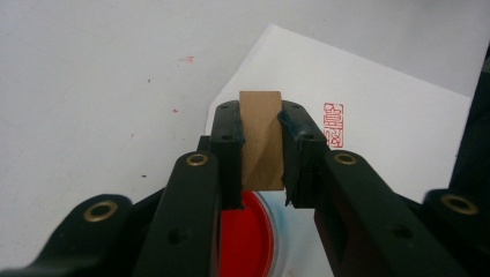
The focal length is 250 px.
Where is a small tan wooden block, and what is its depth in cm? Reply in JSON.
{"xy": [260, 103], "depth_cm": 10.0}
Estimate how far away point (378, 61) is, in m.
0.183
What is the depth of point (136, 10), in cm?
20.7
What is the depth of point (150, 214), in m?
0.071
